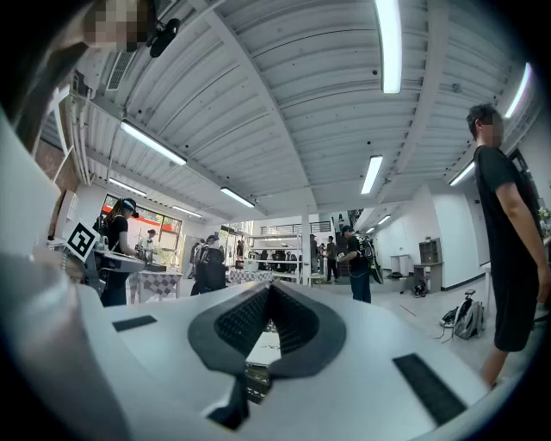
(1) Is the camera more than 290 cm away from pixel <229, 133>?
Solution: Nope
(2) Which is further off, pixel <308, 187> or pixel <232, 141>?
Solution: pixel <308, 187>
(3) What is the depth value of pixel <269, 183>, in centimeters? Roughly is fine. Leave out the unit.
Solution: 320
